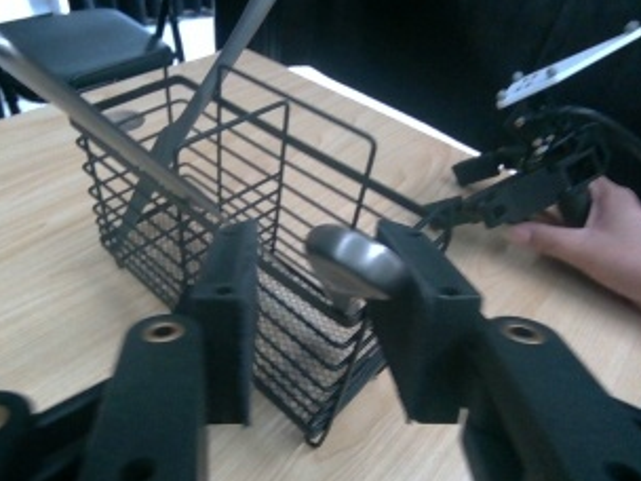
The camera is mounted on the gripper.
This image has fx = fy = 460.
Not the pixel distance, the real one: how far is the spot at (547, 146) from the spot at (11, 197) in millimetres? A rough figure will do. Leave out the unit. 443
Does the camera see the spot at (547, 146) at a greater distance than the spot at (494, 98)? No
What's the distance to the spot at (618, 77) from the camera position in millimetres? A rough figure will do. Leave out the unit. 1075
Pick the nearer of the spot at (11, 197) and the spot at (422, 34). spot at (11, 197)
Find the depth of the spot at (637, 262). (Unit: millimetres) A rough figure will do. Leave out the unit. 347
